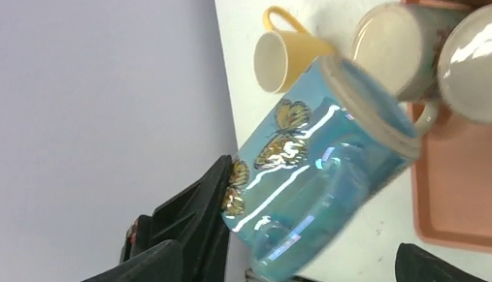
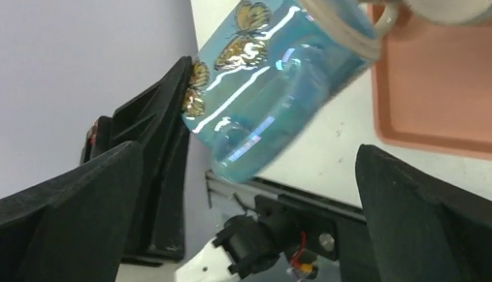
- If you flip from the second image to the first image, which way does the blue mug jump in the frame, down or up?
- Down
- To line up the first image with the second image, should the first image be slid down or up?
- Up
